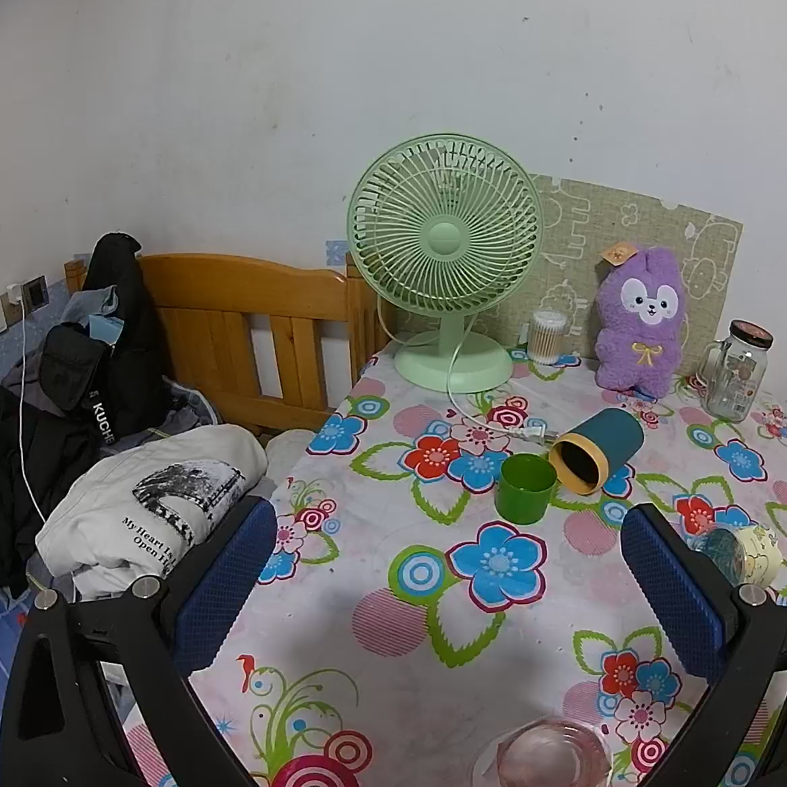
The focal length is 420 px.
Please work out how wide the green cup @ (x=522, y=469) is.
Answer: roughly 4.7 centimetres
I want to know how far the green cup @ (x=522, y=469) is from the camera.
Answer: I'd say 38.3 centimetres.
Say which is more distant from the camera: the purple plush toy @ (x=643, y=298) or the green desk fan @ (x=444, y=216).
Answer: The purple plush toy sits farther back.
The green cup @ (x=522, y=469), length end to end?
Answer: Roughly 6.7 centimetres.
